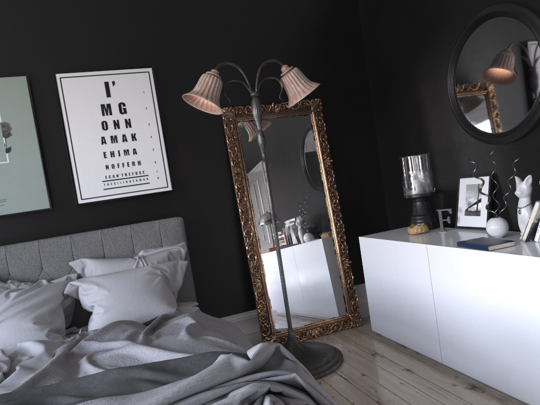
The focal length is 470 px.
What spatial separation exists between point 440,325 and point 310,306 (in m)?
1.37

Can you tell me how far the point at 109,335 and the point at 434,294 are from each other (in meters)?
2.13

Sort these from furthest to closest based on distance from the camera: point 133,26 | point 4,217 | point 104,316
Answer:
point 133,26 → point 4,217 → point 104,316

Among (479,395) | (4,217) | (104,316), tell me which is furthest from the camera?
(4,217)

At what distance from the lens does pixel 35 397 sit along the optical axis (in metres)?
1.87

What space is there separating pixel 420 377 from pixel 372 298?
94 cm

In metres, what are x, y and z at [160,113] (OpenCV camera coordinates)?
(-0.94, -0.84, 3.99)

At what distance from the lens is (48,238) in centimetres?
377

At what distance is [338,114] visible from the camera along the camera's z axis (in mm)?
4592

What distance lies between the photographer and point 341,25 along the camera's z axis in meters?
4.60

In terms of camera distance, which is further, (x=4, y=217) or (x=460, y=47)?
(x=4, y=217)

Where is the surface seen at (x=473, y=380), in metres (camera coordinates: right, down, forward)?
(1.32, 1.09, 3.03)

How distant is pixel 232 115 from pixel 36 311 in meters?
2.22

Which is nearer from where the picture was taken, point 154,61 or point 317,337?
point 154,61

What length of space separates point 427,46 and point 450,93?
510mm

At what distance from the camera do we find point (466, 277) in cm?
287

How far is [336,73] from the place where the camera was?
15.0 feet

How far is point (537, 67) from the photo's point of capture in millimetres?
2884

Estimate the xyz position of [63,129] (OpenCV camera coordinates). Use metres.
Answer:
(-1.65, -0.66, 3.75)

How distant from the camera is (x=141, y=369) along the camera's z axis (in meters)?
2.04

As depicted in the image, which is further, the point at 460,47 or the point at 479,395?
the point at 460,47

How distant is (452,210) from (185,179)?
7.47 ft

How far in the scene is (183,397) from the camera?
175 cm
